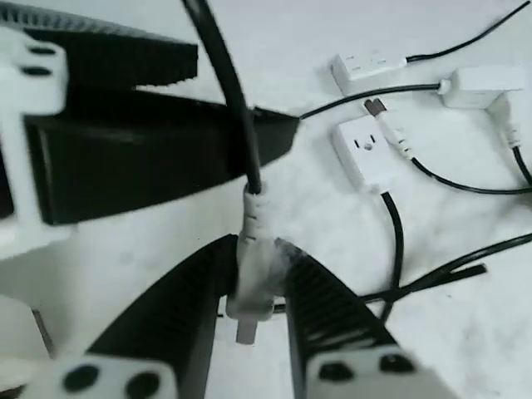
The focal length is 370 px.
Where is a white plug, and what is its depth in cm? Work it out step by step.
Pixel: (359, 141)
Edges: (348, 121), (384, 192)
Size in the image = √((384 - 348)² + (192 - 121)²) = 80 px
Physical size ≈ 5.6 cm
Distance from the camera = focal length · physical size / size in the image = 370 · 5.6 / 80 = 25.9 cm
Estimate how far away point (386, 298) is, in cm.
22.5
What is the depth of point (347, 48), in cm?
32.5
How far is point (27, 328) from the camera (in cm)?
21.3
